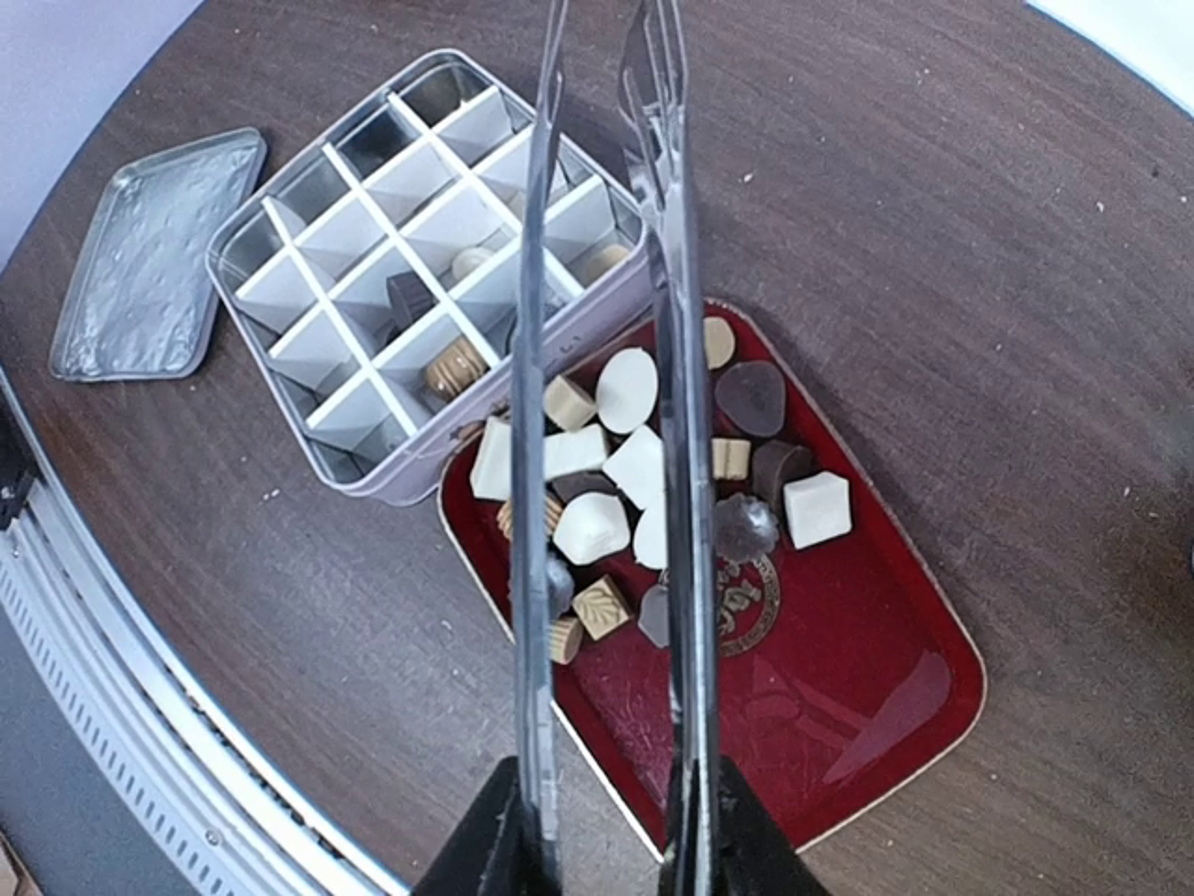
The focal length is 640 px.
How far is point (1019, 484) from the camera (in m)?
0.266
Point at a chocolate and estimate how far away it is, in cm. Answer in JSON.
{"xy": [752, 396], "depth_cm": 27.2}
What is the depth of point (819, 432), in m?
0.266
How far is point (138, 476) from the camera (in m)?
0.335
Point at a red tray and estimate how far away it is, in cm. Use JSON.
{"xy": [851, 672], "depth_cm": 26.0}
